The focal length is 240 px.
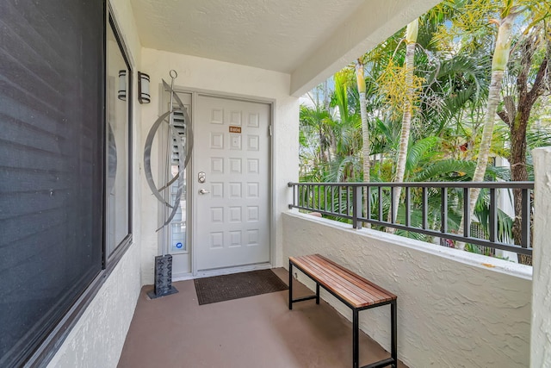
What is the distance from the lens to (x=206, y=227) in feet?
9.11

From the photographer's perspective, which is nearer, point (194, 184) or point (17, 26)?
point (17, 26)

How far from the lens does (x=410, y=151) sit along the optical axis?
2832 mm

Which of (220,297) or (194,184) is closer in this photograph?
(220,297)

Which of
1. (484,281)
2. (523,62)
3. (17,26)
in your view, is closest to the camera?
(17,26)

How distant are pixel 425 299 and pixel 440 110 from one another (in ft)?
9.38

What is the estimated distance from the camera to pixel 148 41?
2.40 metres

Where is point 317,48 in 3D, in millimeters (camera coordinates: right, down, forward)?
(448, -1452, 2541)

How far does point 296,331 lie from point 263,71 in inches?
110

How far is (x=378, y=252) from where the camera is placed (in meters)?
1.62

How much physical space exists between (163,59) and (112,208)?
191cm

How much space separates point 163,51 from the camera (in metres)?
2.56

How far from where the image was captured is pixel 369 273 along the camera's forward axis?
5.50 ft

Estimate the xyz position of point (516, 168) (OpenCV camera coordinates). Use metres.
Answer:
(2.71, -0.17, 2.67)

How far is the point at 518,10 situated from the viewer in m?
2.01

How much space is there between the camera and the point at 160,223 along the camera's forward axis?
8.46ft

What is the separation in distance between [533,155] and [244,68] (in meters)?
2.83

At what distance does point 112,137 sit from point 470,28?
3.51m

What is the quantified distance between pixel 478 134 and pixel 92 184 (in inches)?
176

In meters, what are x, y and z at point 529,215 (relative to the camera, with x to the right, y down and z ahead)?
(1.09, 0.14, 1.02)

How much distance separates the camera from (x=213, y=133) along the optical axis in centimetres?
280

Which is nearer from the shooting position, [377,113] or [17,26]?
[17,26]

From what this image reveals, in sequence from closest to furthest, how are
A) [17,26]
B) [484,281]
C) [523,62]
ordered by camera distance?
[17,26] → [484,281] → [523,62]
